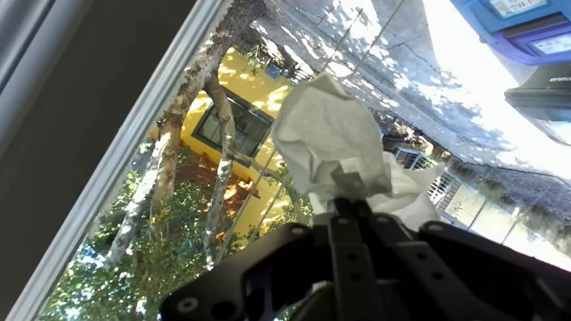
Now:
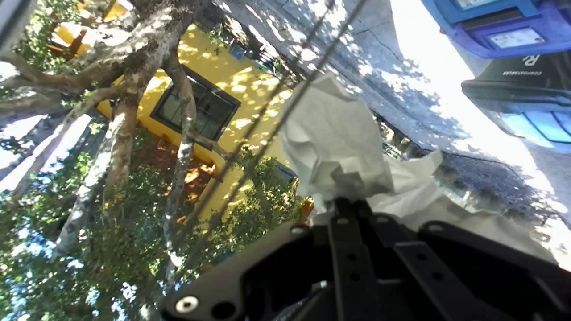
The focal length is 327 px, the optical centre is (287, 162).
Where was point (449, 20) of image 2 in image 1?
[489, 29]
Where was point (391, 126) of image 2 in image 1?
[429, 139]
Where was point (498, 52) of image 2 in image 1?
[543, 58]
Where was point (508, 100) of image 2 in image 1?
[557, 107]
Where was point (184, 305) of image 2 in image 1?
on the gripper
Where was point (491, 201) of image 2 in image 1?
[544, 218]
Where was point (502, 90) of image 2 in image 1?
[549, 97]
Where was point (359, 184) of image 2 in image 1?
moved
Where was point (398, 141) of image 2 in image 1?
[438, 155]
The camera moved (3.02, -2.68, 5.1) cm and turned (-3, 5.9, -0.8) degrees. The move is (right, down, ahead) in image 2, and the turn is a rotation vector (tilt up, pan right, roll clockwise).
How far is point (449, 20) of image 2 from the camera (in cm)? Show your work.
Match in image 1: (489, 29)
Lens distortion: small
Without the rotation = (489, 29) rotated by (3, -5.9, 0.8) degrees = (451, 19)
Disparity in x = 451 - 449 = 2 px, too small to triangulate
Depth by eye ~ 146.9 cm
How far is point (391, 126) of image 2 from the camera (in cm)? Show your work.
Match in image 1: (429, 139)
Lens distortion: small
Without the rotation = (429, 139) rotated by (3, -5.9, 0.8) degrees = (392, 125)
Disparity in x = 392 - 391 = 1 px, too small to triangulate
Depth by eye ~ 487.0 cm
